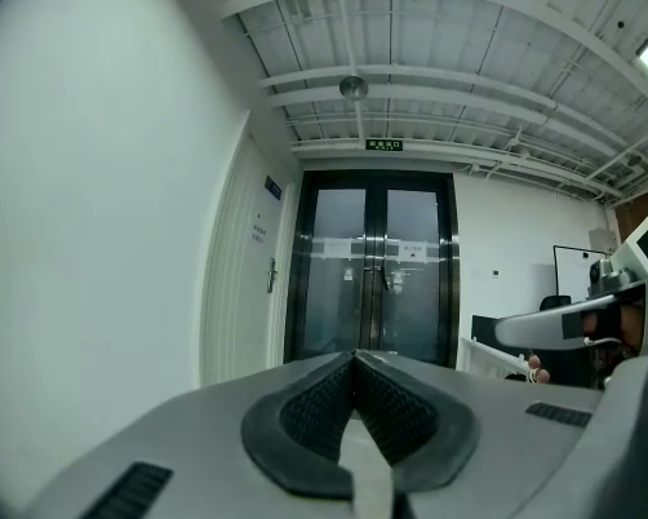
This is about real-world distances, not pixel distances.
A straight line from point (420, 235) to point (460, 260) would be 0.5 m long.
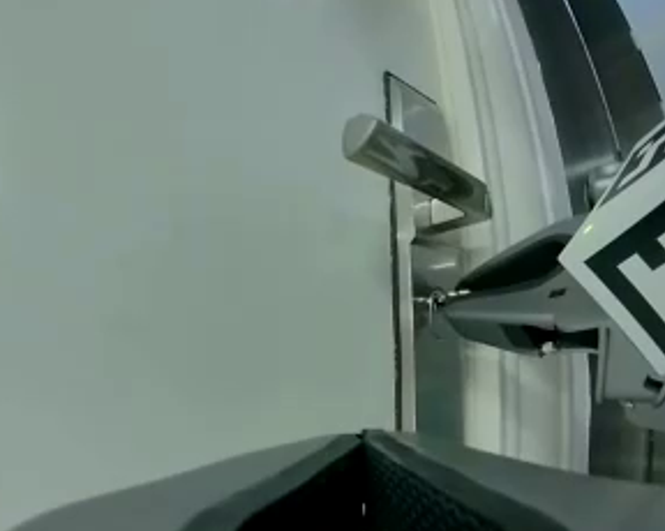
A straight line from the white door at (33, 211) to point (624, 317) would be 0.2 m long.
